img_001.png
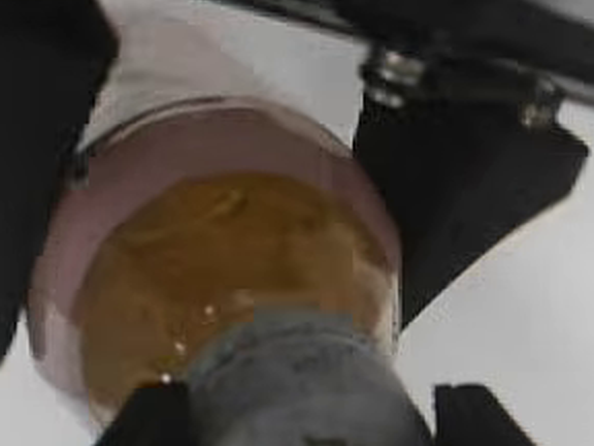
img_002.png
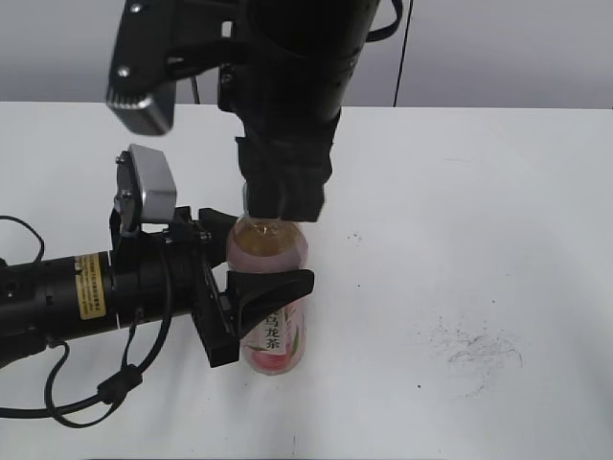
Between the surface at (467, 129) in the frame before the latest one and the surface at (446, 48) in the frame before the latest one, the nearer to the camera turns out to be the surface at (446, 48) in the frame before the latest one.
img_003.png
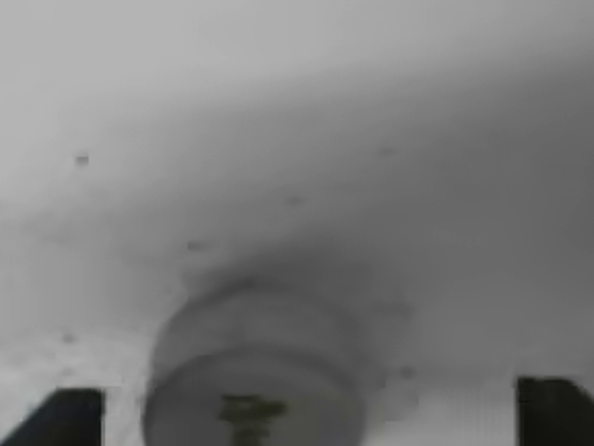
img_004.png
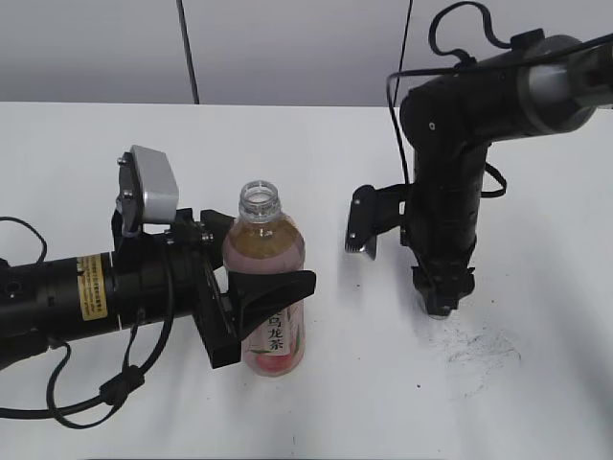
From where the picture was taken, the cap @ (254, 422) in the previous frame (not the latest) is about 123 millimetres away.
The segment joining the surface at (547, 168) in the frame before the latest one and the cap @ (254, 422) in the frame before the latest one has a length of 47 millimetres.
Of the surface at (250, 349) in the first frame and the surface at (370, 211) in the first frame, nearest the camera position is the surface at (250, 349) in the first frame.
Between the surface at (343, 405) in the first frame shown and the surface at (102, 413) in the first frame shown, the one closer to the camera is the surface at (343, 405) in the first frame shown.
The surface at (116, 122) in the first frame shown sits 159 millimetres from the camera.
